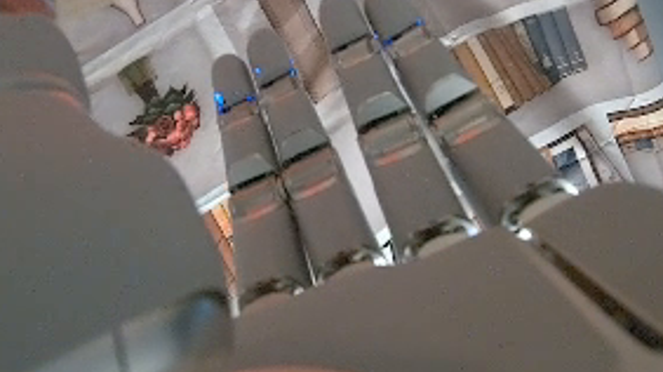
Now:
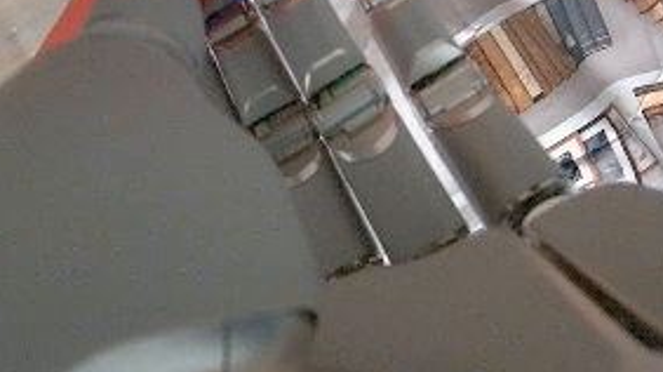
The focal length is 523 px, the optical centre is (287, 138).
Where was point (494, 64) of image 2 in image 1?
[469, 72]
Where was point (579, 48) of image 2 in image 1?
[555, 69]
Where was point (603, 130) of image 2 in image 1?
[572, 148]
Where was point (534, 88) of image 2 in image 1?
[506, 99]
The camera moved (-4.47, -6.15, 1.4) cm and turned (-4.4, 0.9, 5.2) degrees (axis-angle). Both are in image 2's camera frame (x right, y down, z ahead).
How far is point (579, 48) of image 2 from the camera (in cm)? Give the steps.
Match in image 1: (555, 69)
Lens distortion: small, but non-square pixels can throw off triangulation
Depth by eye ≈ 67.1 cm
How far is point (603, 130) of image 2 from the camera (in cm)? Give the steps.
Match in image 1: (572, 148)
Lens distortion: small
Without the rotation = (572, 148) rotated by (4.4, -0.9, -5.2) degrees = (560, 83)
Shift in y = 83 - 130 = -47 px
Pixels from centre = 83 - 138 = -55 px
Depth = (focal length · move down - pixels from centre · move ahead) / shift = (523 · (-6.15) - (-55) · 1.4) / (-47) = (-3216.45 - (-77)) / (-47) = -3139.45 / (-47) = 66.8 cm
